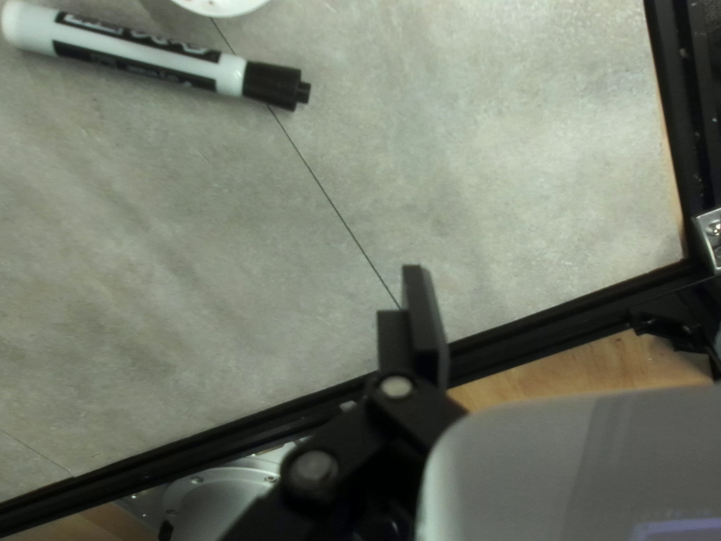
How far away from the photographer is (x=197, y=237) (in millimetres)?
293

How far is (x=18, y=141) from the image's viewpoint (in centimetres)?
26.3

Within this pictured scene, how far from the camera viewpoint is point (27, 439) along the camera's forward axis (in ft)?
1.321

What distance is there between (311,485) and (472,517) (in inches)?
1.35

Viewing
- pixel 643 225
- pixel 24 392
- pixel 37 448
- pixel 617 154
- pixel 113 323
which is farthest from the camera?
pixel 37 448

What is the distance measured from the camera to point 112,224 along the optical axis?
28.9cm

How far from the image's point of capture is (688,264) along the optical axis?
29.2 cm

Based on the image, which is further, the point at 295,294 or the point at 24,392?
the point at 24,392

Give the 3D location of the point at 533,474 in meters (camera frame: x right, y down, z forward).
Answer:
(0.023, 0.027, 0.070)

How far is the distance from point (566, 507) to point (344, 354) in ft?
0.924

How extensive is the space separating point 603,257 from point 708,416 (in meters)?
0.238

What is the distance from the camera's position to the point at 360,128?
9.98 inches

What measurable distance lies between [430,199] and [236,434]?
0.223 meters

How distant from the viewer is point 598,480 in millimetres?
68

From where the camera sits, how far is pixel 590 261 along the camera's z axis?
0.975 feet

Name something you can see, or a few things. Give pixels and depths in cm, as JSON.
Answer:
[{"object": "marker", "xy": [150, 59], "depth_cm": 22.1}]

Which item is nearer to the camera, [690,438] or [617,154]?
[690,438]

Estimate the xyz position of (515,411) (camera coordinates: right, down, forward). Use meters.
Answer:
(0.023, 0.021, 0.079)
